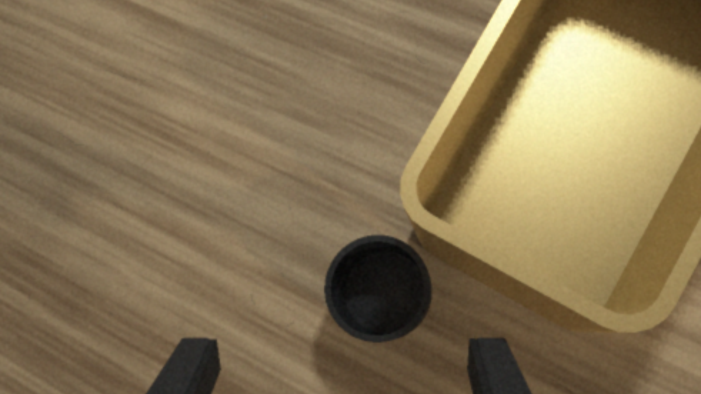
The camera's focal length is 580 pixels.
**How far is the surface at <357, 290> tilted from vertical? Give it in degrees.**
90

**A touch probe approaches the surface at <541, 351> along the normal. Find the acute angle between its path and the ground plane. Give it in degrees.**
90

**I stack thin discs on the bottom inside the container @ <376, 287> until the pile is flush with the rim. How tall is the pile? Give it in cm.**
2

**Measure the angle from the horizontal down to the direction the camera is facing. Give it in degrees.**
73

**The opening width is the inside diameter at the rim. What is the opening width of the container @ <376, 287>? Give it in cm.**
3

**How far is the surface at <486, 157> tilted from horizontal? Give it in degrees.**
0

